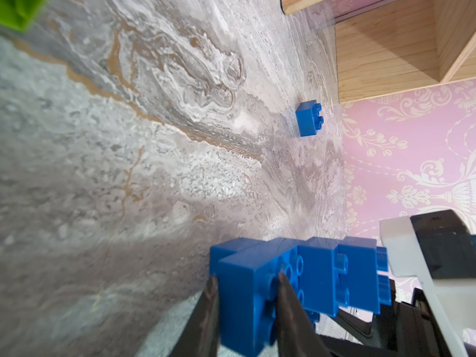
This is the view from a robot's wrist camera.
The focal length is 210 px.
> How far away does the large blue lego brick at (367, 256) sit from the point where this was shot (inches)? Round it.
approximately 5 inches
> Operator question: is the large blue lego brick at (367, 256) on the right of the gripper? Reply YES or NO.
YES
